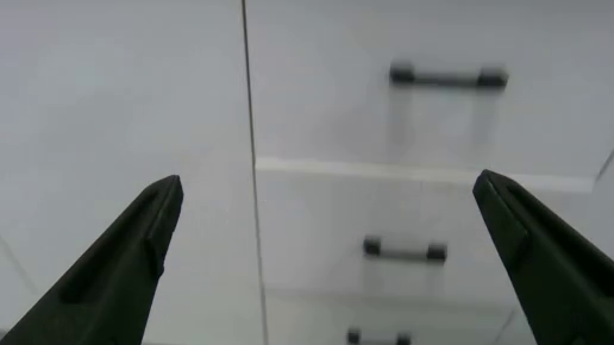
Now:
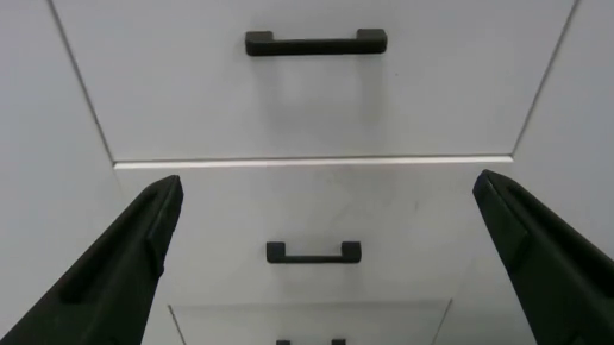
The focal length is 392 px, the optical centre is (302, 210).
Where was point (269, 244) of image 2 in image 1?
[366, 240]
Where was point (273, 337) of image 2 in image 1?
[346, 325]
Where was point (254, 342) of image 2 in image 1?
[329, 328]
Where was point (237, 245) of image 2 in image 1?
[338, 239]
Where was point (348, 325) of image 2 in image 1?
[419, 322]
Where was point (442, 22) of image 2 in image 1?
[553, 67]
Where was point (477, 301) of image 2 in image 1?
hidden
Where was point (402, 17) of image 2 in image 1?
[521, 61]
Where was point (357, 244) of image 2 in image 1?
[443, 247]
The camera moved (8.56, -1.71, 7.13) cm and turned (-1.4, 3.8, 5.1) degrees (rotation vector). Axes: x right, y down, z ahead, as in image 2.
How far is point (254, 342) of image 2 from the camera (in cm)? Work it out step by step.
In image 1: (329, 328)
Lens distortion: small
Corrected for the turn = (329, 328) rotated by (1.4, -3.8, -5.1) degrees = (313, 316)
Disparity in x = 313 - 254 = 59 px
Pixels from centre = 313 - 302 = 11 px
Depth = (focal length * move right - pixels from centre * move ahead) / disparity = (392 * 8.56 - 11 * 7.13) / 59 = (3355.52 - 78.43) / 59 = 3277.09 / 59 = 55.5 cm
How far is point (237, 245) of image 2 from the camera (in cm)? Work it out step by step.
In image 1: (338, 239)
Lens distortion: small
Corrected for the turn = (338, 239) rotated by (1.4, -3.8, -5.1) degrees = (314, 227)
Disparity in x = 314 - 237 = 77 px
Pixels from centre = 314 - 302 = 12 px
Depth = (focal length * move right - pixels from centre * move ahead) / disparity = (392 * 8.56 - 12 * 7.13) / 77 = (3355.52 - 85.56) / 77 = 3269.96 / 77 = 42.5 cm
